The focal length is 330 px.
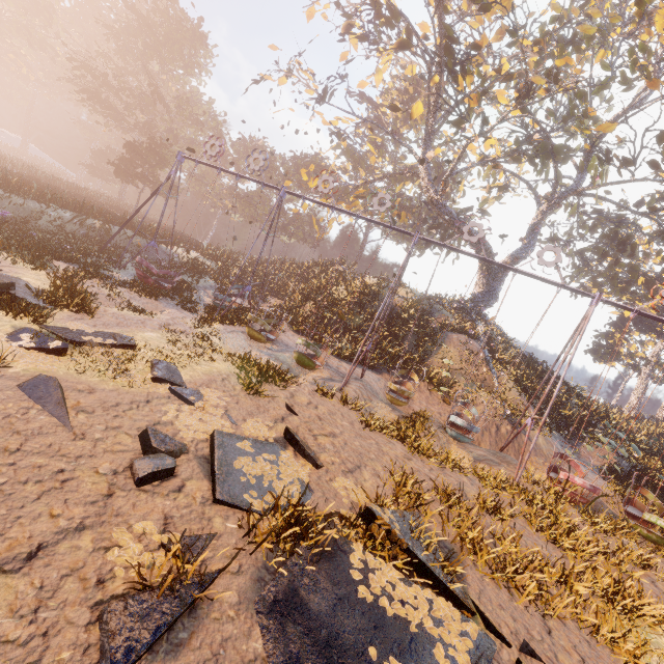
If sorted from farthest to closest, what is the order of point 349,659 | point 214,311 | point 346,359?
point 346,359 > point 214,311 > point 349,659

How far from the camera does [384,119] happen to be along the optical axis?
46.5 meters

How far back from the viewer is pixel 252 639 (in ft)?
10.6

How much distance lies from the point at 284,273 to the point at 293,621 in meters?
25.9

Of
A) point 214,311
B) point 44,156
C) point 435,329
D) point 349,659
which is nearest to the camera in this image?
point 349,659

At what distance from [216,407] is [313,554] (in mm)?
3852

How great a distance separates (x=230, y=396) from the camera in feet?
26.0

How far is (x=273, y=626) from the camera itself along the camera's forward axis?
340 centimetres

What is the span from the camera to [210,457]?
18.2 feet

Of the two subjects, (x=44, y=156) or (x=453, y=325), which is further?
(x=44, y=156)

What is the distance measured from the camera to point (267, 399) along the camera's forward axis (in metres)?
8.55

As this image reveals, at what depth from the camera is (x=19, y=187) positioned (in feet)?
66.1

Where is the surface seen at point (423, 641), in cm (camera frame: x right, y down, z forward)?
(101, 341, 365)

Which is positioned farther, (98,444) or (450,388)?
(450,388)

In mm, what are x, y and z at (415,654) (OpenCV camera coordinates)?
(882, 3404, 3508)

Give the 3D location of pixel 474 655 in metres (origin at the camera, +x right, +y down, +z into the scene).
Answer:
(1.57, 3.56, 3.66)

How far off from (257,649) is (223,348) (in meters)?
9.18

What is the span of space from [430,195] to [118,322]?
794 inches

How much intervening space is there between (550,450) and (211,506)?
1608cm

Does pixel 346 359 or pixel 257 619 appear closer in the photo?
pixel 257 619

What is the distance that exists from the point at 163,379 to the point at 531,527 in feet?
28.9

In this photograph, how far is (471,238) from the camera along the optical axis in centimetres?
1154

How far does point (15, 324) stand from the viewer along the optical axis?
713 centimetres
